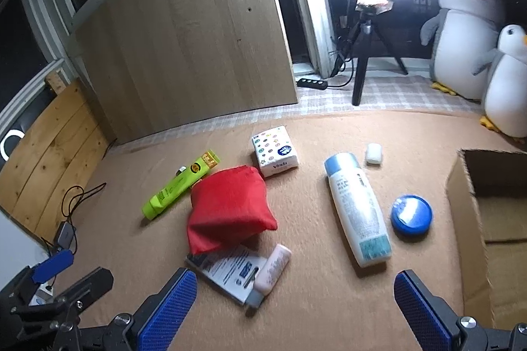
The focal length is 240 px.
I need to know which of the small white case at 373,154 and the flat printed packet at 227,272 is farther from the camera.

small white case

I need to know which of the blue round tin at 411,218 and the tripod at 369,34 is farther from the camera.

tripod

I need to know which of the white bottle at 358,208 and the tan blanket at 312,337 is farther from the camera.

white bottle

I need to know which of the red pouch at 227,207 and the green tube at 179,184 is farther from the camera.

green tube

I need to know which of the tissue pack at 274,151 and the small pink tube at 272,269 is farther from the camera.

tissue pack

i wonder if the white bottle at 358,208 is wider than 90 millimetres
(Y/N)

N

